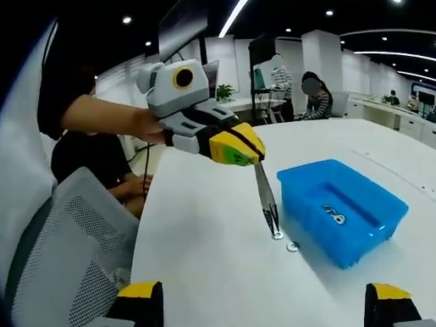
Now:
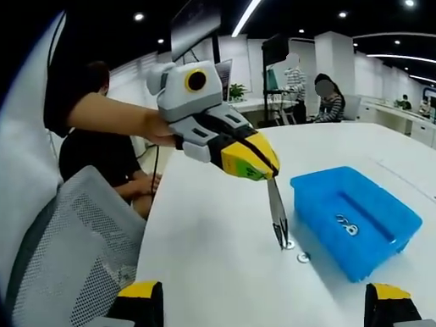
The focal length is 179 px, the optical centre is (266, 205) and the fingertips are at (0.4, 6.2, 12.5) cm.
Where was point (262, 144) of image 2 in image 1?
[248, 132]
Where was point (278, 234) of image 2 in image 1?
[269, 220]
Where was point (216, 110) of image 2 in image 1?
[203, 105]
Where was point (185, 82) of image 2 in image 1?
[173, 79]
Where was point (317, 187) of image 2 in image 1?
[304, 180]
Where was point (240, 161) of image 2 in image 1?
[228, 148]
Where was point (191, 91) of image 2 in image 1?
[179, 88]
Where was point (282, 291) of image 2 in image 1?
[274, 280]
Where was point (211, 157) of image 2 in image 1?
[199, 148]
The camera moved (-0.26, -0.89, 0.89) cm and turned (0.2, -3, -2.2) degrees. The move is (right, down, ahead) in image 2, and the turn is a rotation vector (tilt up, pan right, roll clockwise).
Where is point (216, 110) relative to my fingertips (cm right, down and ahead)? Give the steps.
In image 1: (203, 105)
Lens distortion: too large to triangulate
Depth by eye ≈ 19.4 cm
Right of the camera ≈ -6.2 cm
Down from the camera ≈ -11.8 cm
From the fingertips = (right, down, depth) - fingertips = (-6.2, -11.8, 19.4) - (0.4, 6.2, 12.5) = (-6.6, -18.0, 6.9) cm
Would closing now pinch that exact spot? no
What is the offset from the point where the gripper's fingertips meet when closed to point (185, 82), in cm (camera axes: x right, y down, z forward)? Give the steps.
In image 1: (173, 79)
Lens distortion: too large to triangulate
Depth by eye ≈ 14.4 cm
Right of the camera ≈ -8.6 cm
Down from the camera ≈ -13.1 cm
From the fingertips = (right, down, depth) - fingertips = (-8.6, -13.1, 14.4) - (0.4, 6.2, 12.5) = (-9.0, -19.3, 1.9) cm
Would closing now pinch that exact spot? no
